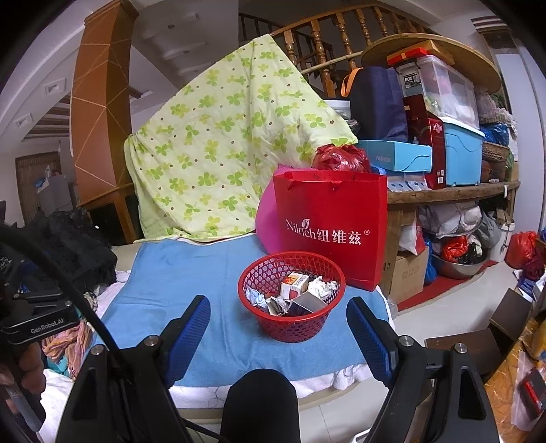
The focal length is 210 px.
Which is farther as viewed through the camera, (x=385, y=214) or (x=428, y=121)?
(x=428, y=121)

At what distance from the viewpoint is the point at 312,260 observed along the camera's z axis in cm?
55.3

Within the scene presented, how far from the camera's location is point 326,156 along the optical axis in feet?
2.206

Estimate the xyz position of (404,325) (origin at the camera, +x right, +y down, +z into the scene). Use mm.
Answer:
(652, 437, 857)

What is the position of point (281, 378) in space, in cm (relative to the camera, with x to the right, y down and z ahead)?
(0.9, 29.8, 38.0)

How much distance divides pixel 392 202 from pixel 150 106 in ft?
16.123

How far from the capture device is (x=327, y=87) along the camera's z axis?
4.080 feet

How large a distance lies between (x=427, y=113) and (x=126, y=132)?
6.033 feet

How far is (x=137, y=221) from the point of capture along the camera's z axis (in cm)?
126.1

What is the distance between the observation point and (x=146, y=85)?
2540 mm

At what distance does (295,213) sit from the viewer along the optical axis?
61.1 centimetres

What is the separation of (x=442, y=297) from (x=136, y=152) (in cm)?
220.7

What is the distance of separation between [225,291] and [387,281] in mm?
688

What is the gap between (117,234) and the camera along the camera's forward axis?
1.130m

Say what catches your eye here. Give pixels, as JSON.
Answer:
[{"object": "stair railing", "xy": [324, 51]}]

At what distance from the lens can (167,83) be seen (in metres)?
2.768

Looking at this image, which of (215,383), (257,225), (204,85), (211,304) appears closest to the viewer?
(215,383)

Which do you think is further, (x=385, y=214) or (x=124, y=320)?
(x=124, y=320)
